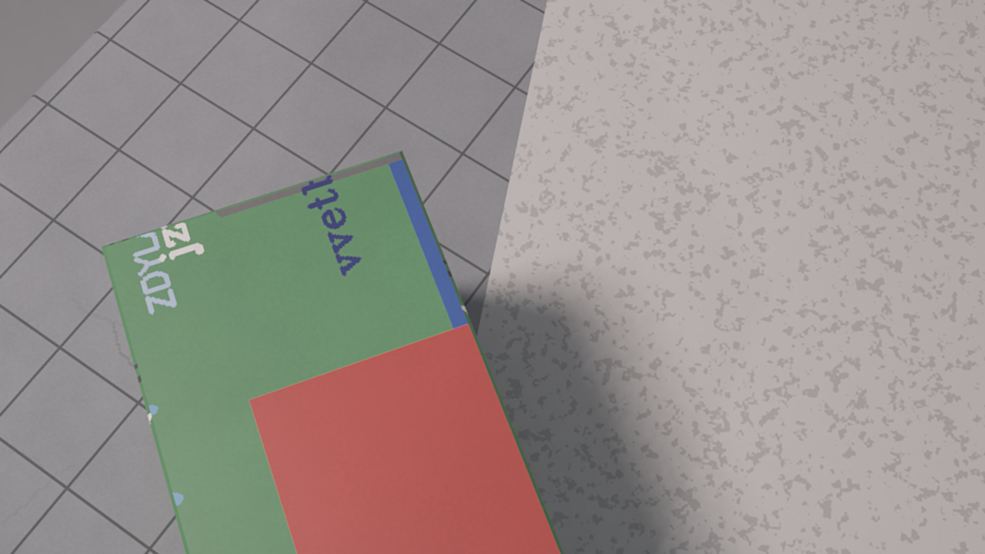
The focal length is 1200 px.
**Work out how far point (522,122) is from the camera's viewpoint.
A. 126.2 cm
B. 66.7 cm
C. 18.7 cm
D. 35.3 cm**
D

**From the camera, how far is point (859,115)?
A. 35.5 cm
B. 8.4 cm
C. 17.3 cm**
A

**What's the z-distance of point (307,423) from the camera?
A. 44.9 cm
B. 23.5 cm
C. 85.7 cm**
B

**Give the depth of point (649,29) relative to the camera.
A. 36.7 cm
B. 25.2 cm
C. 53.4 cm**
A

**How far from the camera would you say point (632,258) is?
A. 8.9 cm
B. 33.5 cm
C. 13.9 cm
D. 21.6 cm**
B

**From where this photo was taken, how far away is point (441,256)?
A. 25.1 cm
B. 51.1 cm
C. 6.0 cm
D. 12.3 cm**
A

**What is the depth value of point (757,128)?
A. 57.7 cm
B. 35.3 cm**
B

**What's the straight distance from point (632,258) over to point (859,115)?
A. 3.9 cm
B. 8.4 cm
C. 1.8 cm**
B

